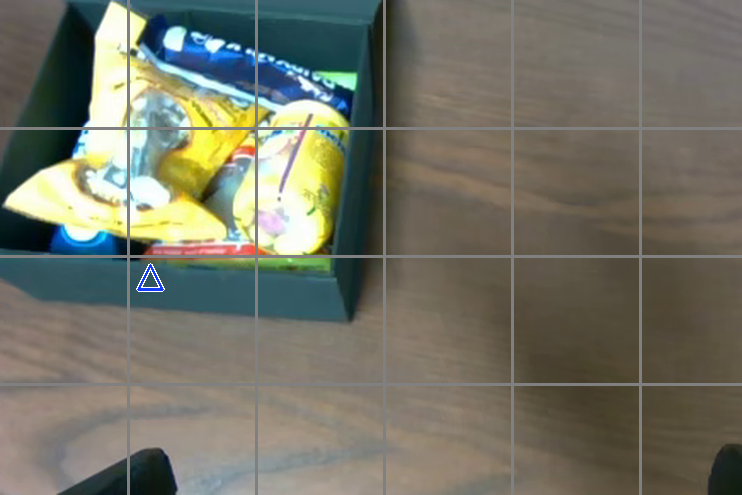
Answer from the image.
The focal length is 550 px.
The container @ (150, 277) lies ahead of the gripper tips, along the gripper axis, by 21.6cm.
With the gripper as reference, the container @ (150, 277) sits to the left.
